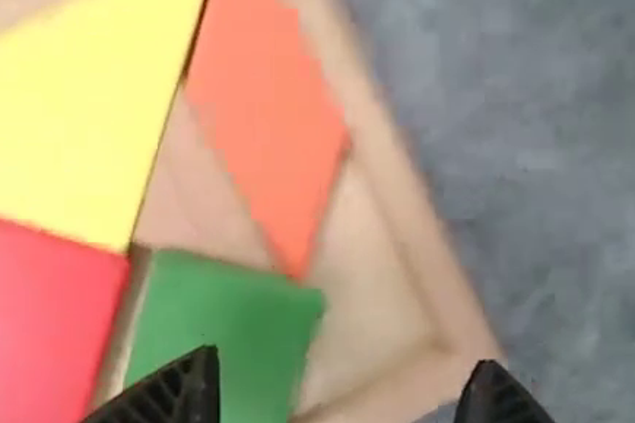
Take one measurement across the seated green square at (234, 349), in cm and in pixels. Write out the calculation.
True size ≈ 3.9 cm
Opposite edges: (134, 317), (302, 371)
Apparent size = sqrt((302 - 134)^2 + (371 - 317)^2) = 176 px
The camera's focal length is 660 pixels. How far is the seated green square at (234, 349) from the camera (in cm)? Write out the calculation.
Distance from the camera = focal length * true size / apparent size = 660 * 3.9 / 176 = 14.6 cm
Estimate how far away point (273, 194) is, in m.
0.142
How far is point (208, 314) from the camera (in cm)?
14.1
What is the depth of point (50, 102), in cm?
13.3
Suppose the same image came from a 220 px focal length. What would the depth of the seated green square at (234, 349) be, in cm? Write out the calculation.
Distance from the camera = focal length * true size / apparent size = 220 * 3.9 / 176 = 4.9 cm
